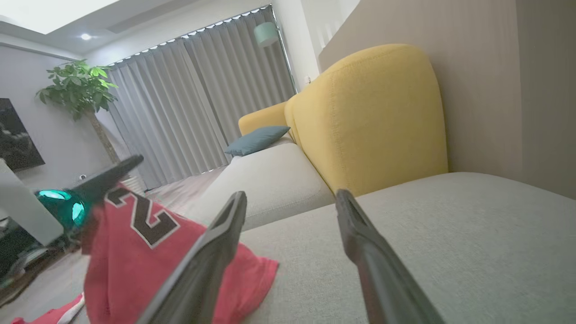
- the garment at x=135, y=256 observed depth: 0.7 feet
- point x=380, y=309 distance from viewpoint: 0.2 feet
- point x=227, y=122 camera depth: 12.1 feet
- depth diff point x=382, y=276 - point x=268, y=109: -9.2 feet
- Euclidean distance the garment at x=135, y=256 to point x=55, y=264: 8.2 feet
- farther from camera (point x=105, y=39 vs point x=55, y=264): point x=105, y=39
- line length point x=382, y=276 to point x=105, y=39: 15.2 feet
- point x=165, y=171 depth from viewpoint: 12.7 feet
